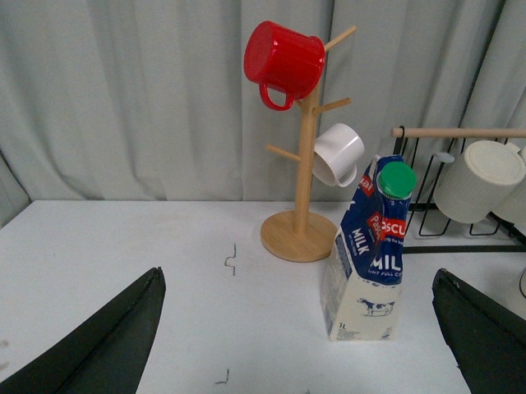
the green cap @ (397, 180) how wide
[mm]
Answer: 28
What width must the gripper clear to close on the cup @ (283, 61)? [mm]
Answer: 88
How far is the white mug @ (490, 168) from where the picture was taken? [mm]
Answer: 404
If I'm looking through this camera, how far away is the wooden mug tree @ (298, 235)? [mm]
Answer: 508
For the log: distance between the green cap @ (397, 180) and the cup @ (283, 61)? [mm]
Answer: 169
